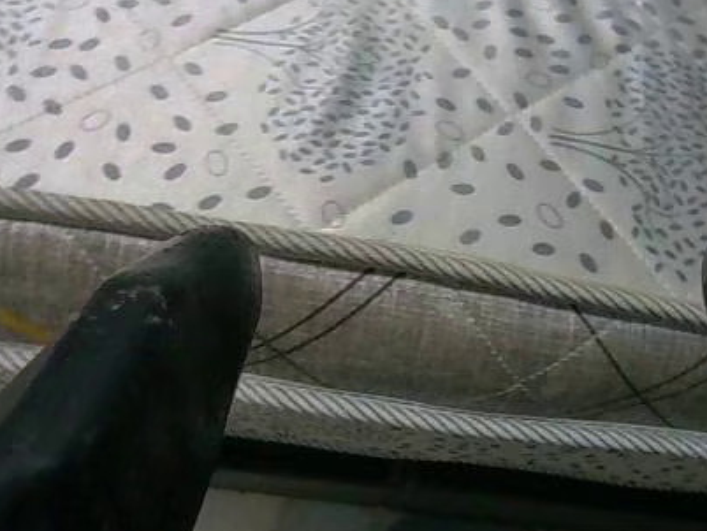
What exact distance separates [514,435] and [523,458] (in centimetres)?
5.0

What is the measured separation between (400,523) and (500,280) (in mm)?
405

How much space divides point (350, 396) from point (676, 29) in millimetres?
221

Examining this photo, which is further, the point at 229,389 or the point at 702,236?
the point at 702,236

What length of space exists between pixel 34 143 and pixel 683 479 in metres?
0.330

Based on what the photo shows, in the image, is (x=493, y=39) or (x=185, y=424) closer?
(x=185, y=424)

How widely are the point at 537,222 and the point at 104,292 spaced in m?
0.213

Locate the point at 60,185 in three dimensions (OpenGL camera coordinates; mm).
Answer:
(-102, 29, -263)

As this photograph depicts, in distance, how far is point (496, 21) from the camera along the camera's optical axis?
0.303 metres

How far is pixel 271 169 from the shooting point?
0.882 ft

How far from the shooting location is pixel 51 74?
0.919ft

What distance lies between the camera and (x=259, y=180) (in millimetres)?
267

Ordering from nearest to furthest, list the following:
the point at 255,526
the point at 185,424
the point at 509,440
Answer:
the point at 185,424 < the point at 509,440 < the point at 255,526

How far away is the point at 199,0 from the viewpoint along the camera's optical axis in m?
0.298

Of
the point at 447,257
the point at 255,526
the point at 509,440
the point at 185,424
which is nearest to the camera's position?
the point at 185,424

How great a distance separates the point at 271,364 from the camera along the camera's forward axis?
28.2 cm

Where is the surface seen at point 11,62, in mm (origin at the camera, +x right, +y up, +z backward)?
(-129, 77, -281)

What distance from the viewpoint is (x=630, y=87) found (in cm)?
29.4

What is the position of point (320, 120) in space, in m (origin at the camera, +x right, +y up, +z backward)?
(-0.013, 0.056, -0.278)

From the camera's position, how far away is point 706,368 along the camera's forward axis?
10.28 inches

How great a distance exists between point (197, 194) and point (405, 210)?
75mm

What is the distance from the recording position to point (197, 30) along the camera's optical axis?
29.2 cm
